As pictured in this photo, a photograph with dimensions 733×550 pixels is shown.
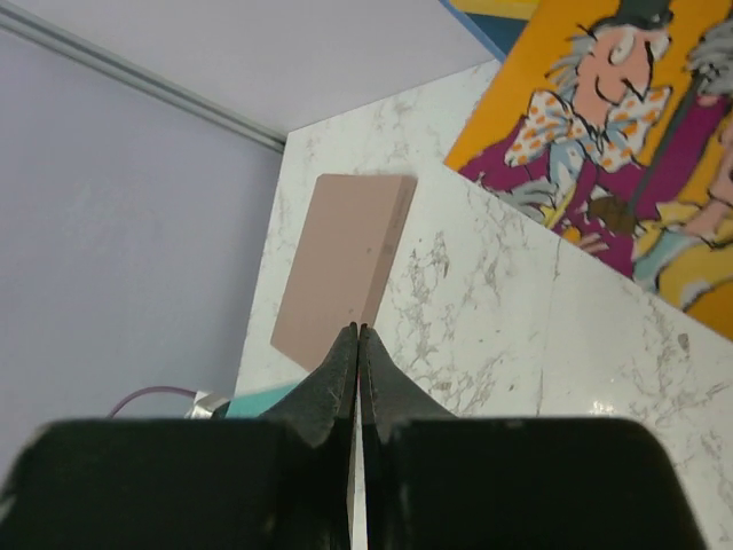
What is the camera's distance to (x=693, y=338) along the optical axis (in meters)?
0.346

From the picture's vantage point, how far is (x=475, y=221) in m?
0.522

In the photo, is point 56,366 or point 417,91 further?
point 56,366

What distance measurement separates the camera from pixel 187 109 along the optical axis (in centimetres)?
80.2

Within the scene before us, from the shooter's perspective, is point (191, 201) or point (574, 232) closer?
point (574, 232)

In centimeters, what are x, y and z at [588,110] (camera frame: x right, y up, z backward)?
(6.2, 4.6, -12.3)

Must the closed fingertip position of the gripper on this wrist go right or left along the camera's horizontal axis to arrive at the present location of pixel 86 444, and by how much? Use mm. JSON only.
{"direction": "left", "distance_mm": 19}

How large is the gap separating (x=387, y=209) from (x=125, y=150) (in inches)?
18.53

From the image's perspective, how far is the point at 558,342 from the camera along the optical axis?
0.423 m

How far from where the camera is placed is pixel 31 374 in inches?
26.82

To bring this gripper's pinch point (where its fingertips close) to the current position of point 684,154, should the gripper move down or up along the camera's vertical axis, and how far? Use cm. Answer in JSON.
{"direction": "up", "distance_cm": 4.8}

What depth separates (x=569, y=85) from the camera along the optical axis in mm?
130

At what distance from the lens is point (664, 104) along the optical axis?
106 millimetres

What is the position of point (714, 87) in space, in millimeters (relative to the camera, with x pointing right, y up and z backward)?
(78, 42, -99)

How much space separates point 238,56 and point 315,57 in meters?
0.122

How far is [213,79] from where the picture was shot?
0.737 m

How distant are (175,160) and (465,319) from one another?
60.2cm

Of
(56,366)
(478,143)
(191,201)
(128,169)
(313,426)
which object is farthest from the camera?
(191,201)

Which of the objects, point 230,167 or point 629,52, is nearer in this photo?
point 629,52

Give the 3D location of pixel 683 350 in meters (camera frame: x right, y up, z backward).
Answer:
(0.252, -0.058, -0.350)

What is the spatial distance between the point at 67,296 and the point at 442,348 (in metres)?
0.597

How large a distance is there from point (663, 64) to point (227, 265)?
2.778 ft

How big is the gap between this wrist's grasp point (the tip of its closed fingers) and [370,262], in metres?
0.465

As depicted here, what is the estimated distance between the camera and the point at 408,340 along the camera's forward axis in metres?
0.559

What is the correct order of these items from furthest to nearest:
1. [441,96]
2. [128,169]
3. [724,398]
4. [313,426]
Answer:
[128,169] → [441,96] → [724,398] → [313,426]

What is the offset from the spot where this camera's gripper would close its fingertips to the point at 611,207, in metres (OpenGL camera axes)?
(0.063, 0.038, 0.039)

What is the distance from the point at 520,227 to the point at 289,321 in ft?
1.372
